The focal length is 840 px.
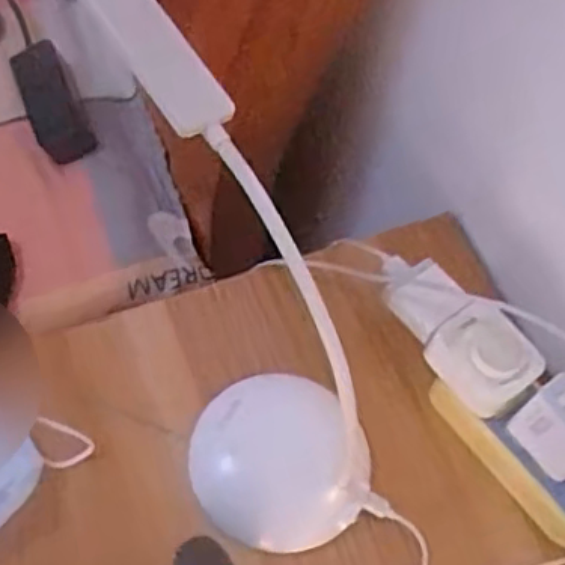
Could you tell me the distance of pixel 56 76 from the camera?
883 millimetres

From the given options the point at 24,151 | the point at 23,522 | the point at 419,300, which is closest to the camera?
the point at 23,522

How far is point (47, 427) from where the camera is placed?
1.708ft

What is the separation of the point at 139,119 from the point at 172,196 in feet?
0.30

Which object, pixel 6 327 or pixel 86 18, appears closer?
pixel 6 327

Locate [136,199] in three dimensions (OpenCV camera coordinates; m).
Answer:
(-0.164, -0.093, 0.930)

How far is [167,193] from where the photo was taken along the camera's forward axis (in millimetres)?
929

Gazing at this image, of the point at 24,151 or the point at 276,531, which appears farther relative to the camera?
the point at 24,151

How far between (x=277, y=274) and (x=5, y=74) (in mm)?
476

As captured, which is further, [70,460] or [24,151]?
[24,151]

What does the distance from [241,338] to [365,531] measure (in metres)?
0.15

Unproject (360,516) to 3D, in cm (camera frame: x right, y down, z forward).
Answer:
(4.9, 14.8, 53.0)

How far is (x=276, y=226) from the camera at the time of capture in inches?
17.54

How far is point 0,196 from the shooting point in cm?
90.9

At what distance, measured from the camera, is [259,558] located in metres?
0.52

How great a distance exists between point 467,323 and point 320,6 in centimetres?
28.0

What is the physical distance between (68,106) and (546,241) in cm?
50.9

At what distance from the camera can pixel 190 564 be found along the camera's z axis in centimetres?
43.1

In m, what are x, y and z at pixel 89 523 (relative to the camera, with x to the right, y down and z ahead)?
(-0.122, 0.152, 0.519)

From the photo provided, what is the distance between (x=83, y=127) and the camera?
900 millimetres

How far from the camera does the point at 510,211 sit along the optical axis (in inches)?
28.05

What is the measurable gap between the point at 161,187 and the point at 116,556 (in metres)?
0.50

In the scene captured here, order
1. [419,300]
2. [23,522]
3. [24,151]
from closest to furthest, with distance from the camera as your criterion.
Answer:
[23,522] → [419,300] → [24,151]
